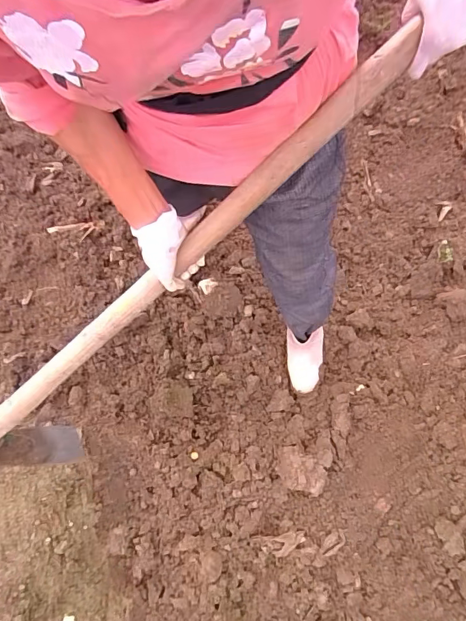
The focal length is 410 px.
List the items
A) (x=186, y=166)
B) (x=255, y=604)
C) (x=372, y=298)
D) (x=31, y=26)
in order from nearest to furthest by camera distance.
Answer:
(x=31, y=26) < (x=186, y=166) < (x=255, y=604) < (x=372, y=298)

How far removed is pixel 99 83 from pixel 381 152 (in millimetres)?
1305

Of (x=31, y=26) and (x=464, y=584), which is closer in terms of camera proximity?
(x=31, y=26)

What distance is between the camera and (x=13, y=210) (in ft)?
4.412

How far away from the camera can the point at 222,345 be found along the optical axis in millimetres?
1165

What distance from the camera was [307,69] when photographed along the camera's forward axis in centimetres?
43.0

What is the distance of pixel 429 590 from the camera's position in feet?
2.971

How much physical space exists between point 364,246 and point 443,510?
773mm

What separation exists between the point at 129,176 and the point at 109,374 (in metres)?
0.811

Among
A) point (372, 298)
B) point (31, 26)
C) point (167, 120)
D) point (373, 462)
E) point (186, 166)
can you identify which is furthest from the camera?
point (372, 298)

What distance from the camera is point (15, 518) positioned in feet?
3.231

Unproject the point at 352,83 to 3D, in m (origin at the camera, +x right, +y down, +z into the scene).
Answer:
(0.138, -0.248, 0.488)

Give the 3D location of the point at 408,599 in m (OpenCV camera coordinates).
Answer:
(0.437, 0.720, 0.902)

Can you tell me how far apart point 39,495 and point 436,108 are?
65.63 inches

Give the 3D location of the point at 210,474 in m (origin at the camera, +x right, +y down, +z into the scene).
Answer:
(-0.055, 0.447, 1.046)

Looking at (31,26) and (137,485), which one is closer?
(31,26)

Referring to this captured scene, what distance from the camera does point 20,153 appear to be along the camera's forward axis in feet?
4.525

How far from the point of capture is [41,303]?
1230mm

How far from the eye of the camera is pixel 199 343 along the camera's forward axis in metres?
1.170

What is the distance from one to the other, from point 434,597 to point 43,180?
1586 millimetres

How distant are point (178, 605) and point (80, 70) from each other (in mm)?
1107

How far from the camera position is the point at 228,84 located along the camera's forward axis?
0.337 m

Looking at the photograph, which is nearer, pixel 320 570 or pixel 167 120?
pixel 167 120
